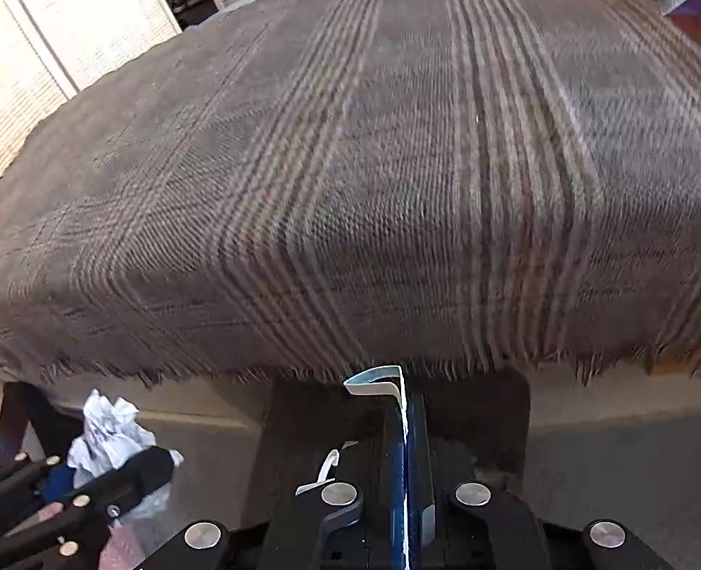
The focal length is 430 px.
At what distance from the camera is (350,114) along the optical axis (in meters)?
0.231

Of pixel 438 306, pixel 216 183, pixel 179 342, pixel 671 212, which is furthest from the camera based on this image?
pixel 179 342

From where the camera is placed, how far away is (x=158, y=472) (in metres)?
0.155

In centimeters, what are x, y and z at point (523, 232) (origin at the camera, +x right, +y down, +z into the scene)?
(6.7, -2.1, 15.9)

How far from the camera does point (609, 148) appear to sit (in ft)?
0.511

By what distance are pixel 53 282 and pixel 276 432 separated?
0.650 feet

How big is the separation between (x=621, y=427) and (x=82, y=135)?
73.2 cm

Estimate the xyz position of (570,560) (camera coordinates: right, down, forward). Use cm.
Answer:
(3.9, 5.0, 5.9)

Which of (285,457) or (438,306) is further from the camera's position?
(285,457)

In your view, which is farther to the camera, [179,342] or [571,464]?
[571,464]

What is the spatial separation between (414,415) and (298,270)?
109mm

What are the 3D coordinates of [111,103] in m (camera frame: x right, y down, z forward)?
(-0.326, -0.242, 0.482)

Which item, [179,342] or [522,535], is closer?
[522,535]

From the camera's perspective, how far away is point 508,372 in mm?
272

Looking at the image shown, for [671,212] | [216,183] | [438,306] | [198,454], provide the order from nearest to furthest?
1. [671,212]
2. [438,306]
3. [216,183]
4. [198,454]

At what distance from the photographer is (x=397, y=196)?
0.177 meters

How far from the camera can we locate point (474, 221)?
16.1 cm

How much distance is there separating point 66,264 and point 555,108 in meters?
0.314

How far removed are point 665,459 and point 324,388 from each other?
0.389 meters

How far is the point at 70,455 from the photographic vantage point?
152 millimetres

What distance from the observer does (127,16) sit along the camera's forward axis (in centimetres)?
94.0

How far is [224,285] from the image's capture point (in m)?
0.215

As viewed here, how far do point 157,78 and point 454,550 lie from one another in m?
0.559
